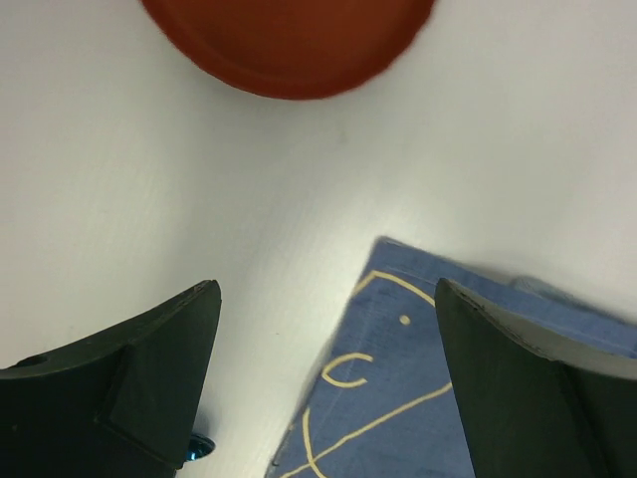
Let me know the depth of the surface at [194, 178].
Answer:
Around 0.241 metres.
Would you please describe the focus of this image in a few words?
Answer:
Slightly soft and blurry
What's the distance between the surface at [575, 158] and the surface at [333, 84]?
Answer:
Around 0.185 metres.
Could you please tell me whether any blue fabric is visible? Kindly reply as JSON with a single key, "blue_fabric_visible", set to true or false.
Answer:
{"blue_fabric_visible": true}
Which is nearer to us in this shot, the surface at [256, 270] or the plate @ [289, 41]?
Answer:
The plate @ [289, 41].
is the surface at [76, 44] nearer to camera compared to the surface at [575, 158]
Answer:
Yes.
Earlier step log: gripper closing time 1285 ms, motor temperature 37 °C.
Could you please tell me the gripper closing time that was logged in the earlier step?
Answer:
1285 ms
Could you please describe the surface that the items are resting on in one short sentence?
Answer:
The items are resting on a plain, pale, smooth surface.
